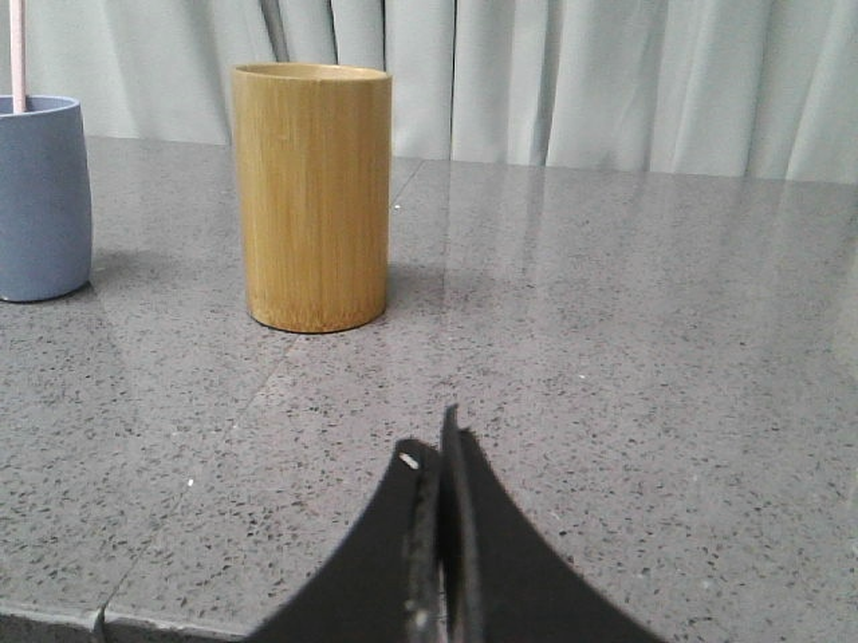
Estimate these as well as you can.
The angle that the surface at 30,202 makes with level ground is 82 deg.
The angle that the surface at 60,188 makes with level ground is 84 deg.
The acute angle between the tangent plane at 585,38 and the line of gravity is 3 deg.
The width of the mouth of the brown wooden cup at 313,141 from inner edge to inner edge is 0.08 m.
